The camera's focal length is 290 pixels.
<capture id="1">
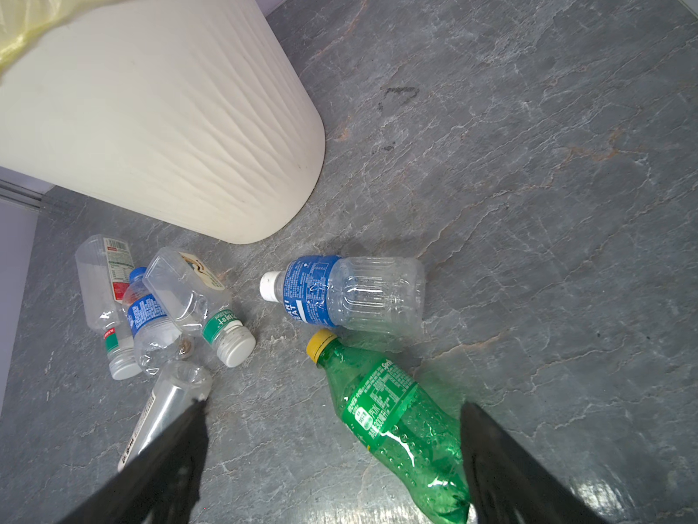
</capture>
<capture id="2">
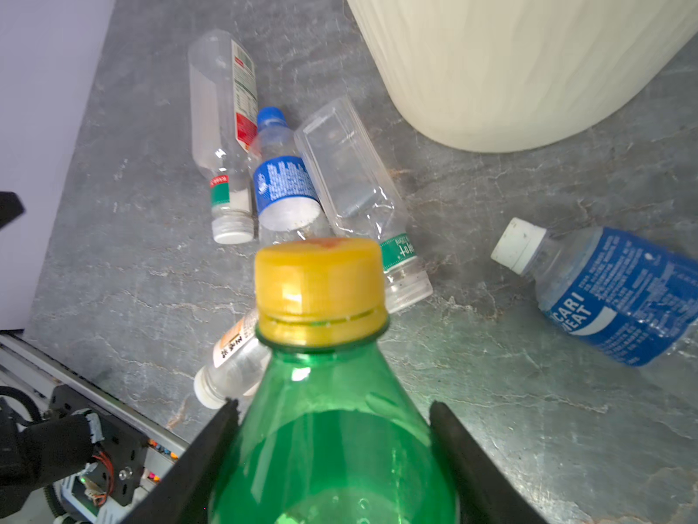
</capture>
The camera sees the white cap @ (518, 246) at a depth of 19.2 centimetres.
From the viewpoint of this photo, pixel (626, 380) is 20.3 centimetres away.
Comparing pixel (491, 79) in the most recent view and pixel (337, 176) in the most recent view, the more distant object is pixel (337, 176) in the most recent view.
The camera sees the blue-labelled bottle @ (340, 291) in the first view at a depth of 25.1 centimetres.
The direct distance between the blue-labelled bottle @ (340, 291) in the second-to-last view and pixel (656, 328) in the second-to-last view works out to 22.6 centimetres.
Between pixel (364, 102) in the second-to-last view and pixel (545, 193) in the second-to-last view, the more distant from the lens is pixel (364, 102) in the second-to-last view.
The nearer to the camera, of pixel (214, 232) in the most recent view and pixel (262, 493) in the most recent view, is pixel (262, 493) in the most recent view.
